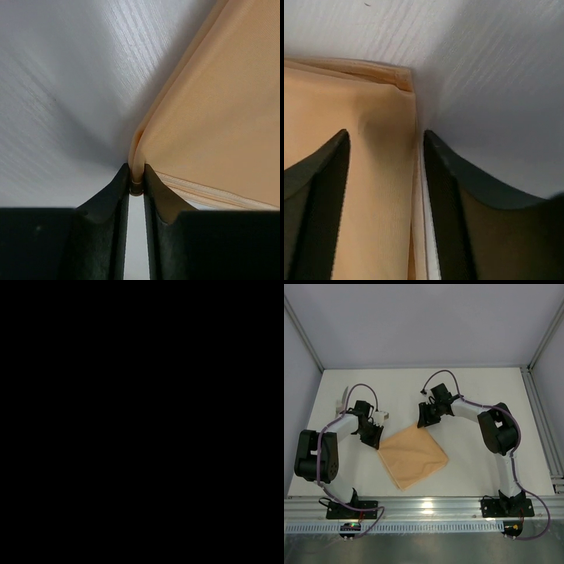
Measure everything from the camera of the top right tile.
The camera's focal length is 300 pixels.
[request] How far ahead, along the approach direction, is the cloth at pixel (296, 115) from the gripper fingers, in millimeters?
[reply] 31 mm.
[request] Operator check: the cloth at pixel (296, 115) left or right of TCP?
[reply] Left.
